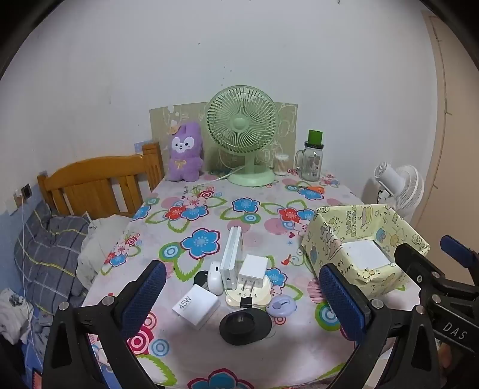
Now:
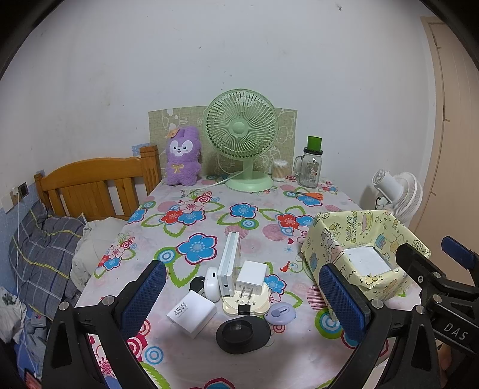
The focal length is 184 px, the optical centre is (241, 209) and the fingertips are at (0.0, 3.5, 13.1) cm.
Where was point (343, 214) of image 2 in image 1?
[343, 208]
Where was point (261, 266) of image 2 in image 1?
[262, 260]
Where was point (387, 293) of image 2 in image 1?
[386, 287]
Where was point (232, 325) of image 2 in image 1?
[234, 317]
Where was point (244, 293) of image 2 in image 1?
[246, 286]
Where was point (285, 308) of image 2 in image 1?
[286, 301]
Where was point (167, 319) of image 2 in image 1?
[172, 312]
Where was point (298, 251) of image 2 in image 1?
[299, 245]
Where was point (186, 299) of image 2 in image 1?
[190, 293]
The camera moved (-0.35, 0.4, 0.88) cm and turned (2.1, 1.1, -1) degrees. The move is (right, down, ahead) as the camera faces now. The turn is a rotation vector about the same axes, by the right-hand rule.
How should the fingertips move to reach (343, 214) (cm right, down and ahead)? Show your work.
In image 1: (343, 208)
Lens distortion: too large to triangulate
Depth ≈ 29.3 cm
Right of the camera ≈ 18.3 cm
Down from the camera ≈ 0.9 cm
From the fingertips = (right, down, depth) - fingertips = (18.3, 0.9, 29.3) - (0.0, 3.5, 13.1) = (18.3, -2.6, 16.2) cm
Between the fingers? no
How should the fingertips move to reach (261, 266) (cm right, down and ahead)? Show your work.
In image 1: (262, 260)
Lens distortion: small
Corrected for the turn = (262, 260) rotated by (-2.1, -1.1, 1) degrees = (258, 268)
Shift in x = 258 - 261 = -3 px, too small to triangulate
Depth ≈ 27.5 cm
Right of the camera ≈ 3.1 cm
Down from the camera ≈ 8.9 cm
From the fingertips = (right, down, depth) - fingertips = (3.1, 8.9, 27.5) - (0.0, 3.5, 13.1) = (3.1, 5.4, 14.4) cm
Between the fingers? no
